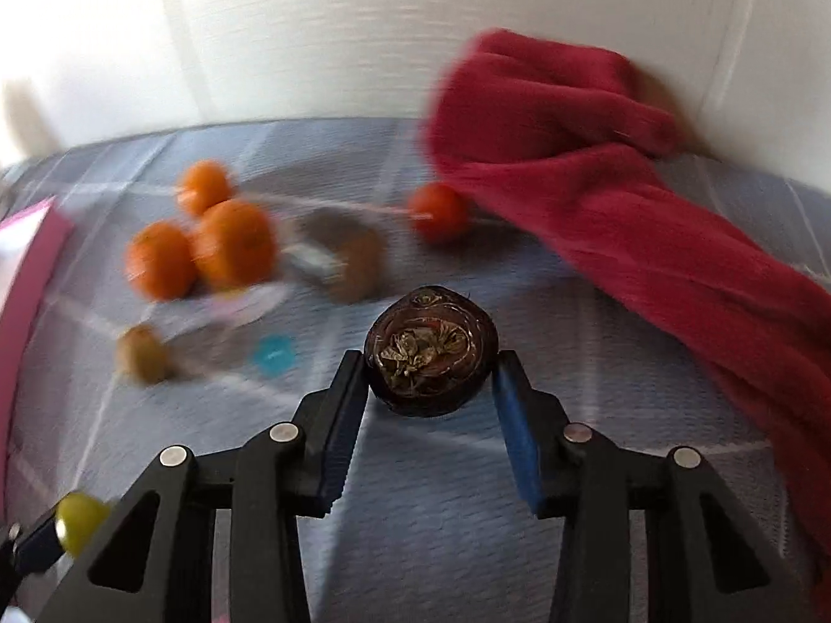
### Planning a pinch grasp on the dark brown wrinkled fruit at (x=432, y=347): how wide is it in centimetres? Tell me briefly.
I'd say 3.7 cm.

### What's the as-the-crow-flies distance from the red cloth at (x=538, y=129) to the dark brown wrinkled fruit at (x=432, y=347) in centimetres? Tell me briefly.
Estimated: 9.6 cm.

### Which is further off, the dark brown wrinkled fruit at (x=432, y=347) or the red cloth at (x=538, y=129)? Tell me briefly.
The red cloth is the more distant one.

